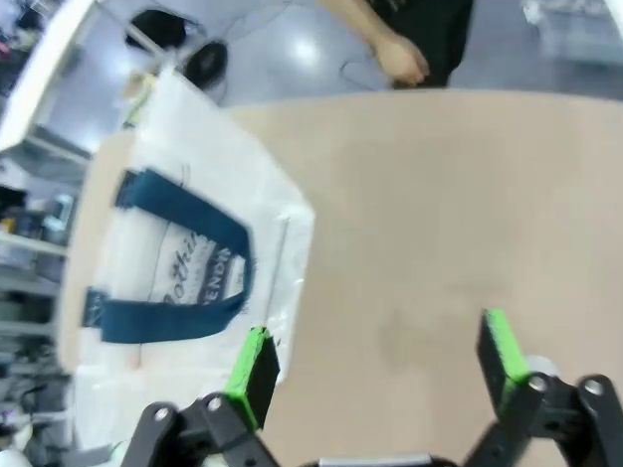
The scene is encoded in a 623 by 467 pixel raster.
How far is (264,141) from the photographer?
60.5 centimetres

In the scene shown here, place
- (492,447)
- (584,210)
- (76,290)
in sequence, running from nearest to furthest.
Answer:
1. (492,447)
2. (584,210)
3. (76,290)

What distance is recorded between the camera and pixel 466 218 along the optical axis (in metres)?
0.43

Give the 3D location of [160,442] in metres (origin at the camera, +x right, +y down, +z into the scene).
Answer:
(-0.040, 0.055, 0.080)

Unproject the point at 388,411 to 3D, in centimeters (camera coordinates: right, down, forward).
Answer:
(9.5, 21.7, 40.0)

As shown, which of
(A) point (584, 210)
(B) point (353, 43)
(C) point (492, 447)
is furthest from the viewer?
(B) point (353, 43)

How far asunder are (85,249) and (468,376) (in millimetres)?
804

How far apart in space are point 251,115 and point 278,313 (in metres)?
0.37

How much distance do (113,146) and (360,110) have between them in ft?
2.06

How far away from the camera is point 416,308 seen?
42.6cm

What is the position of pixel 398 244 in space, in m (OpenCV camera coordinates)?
(0.113, 0.014, 0.460)

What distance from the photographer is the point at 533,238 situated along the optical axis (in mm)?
390

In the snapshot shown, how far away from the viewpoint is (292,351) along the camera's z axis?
472 millimetres

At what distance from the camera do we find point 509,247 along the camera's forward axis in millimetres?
401

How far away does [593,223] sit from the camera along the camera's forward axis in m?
0.36

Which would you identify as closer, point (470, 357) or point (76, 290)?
point (470, 357)

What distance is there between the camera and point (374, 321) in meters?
0.44

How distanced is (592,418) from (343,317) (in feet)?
1.31

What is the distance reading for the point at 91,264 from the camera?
0.70 m

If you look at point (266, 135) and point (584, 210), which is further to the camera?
point (266, 135)

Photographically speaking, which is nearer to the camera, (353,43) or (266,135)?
(266,135)

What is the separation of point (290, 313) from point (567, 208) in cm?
39.4

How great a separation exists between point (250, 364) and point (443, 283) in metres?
0.36
